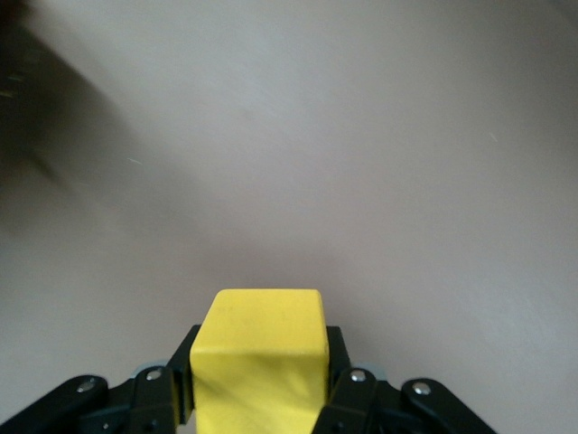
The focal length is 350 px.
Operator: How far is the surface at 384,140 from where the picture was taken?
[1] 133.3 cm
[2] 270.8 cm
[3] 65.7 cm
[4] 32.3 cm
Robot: [4] 32.3 cm
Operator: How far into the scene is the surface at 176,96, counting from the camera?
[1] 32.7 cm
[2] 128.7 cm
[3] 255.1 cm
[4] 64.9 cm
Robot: [1] 32.7 cm
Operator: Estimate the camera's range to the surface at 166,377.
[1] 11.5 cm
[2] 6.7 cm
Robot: [1] 11.5 cm
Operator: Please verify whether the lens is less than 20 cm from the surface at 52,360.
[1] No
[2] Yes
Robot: [1] No
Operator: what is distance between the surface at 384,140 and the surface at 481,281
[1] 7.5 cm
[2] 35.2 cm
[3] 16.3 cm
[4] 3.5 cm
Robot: [3] 16.3 cm
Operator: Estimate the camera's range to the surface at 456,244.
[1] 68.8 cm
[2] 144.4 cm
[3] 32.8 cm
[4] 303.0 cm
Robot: [3] 32.8 cm
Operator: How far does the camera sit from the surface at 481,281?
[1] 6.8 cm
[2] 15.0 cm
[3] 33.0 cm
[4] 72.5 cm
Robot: [3] 33.0 cm
